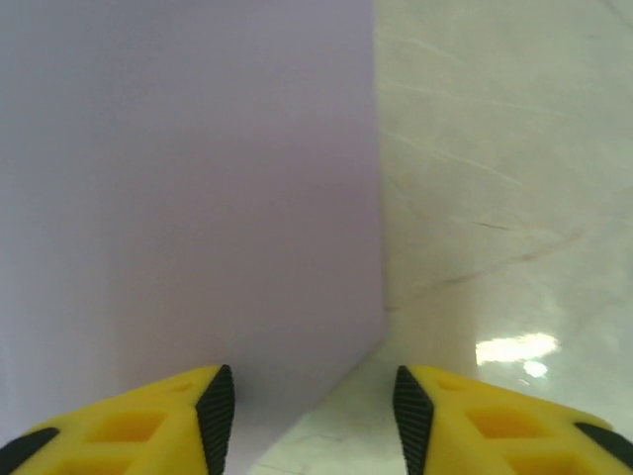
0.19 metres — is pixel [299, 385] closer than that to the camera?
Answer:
Yep
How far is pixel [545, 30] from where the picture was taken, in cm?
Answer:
Looks like 7.7 centimetres.
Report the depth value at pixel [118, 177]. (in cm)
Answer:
Approximately 8.6 centimetres.
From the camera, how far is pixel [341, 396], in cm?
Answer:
9.4 centimetres from the camera.
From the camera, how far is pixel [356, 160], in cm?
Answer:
Roughly 8.3 centimetres.
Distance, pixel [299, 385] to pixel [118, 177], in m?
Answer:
Straight line: 0.064 metres.
